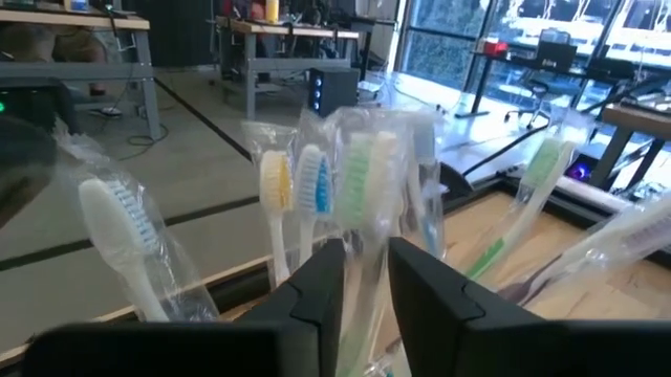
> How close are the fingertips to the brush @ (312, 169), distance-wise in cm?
4.0 centimeters
